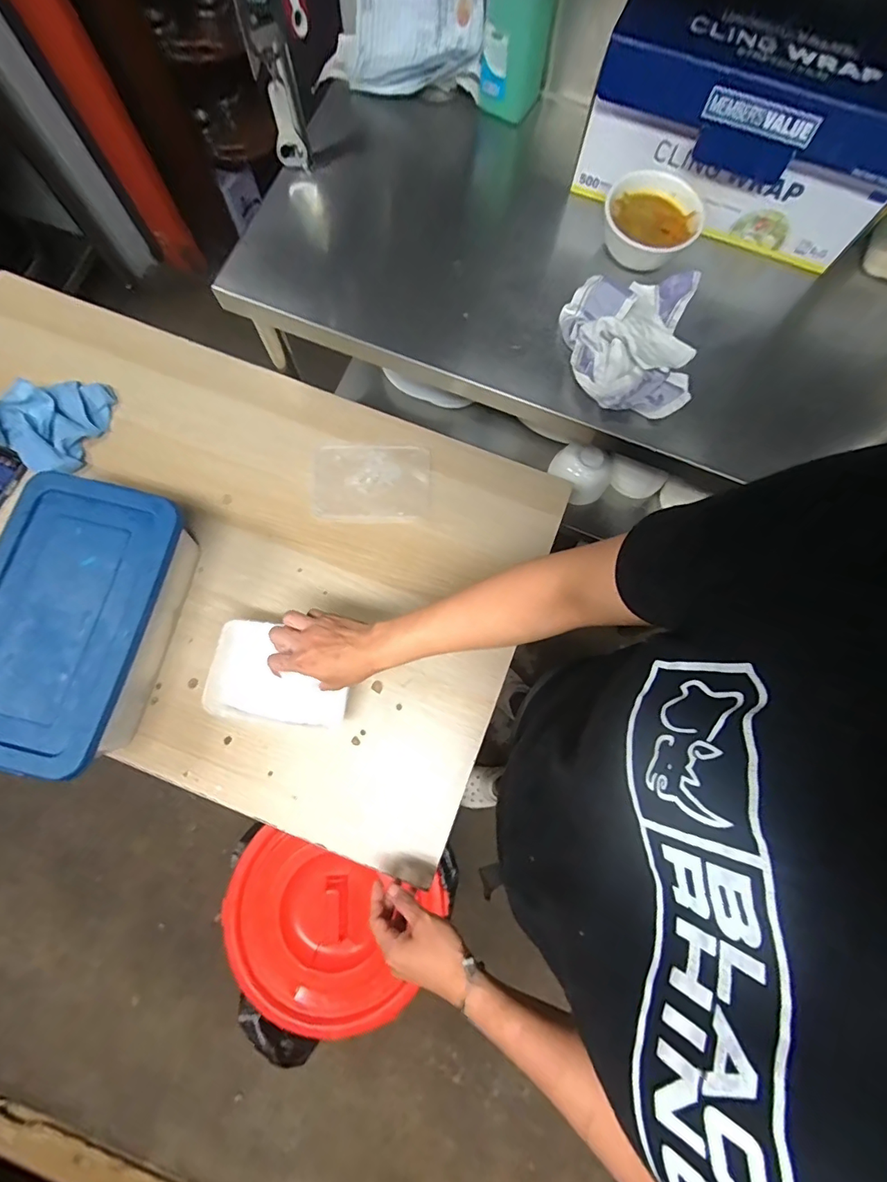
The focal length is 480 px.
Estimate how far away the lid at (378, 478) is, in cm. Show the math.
Edge pixels: (311, 481), (430, 485)
True span ≈ 17.8 cm
Span in pixels = √((430 - 311)² + (485 - 481)²) = 119 px
Depth = focal length × true span / span in pixels = 480 × 17.8 / 119 = 71.8 cm
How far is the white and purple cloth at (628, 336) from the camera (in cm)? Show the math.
Edge pixels: (646, 283), (647, 420)
True span ≈ 16.2 cm
Span in pixels = √((647 - 646)² + (420 - 283)²) = 137 px
Depth = focal length × true span / span in pixels = 480 × 16.2 / 137 = 56.8 cm
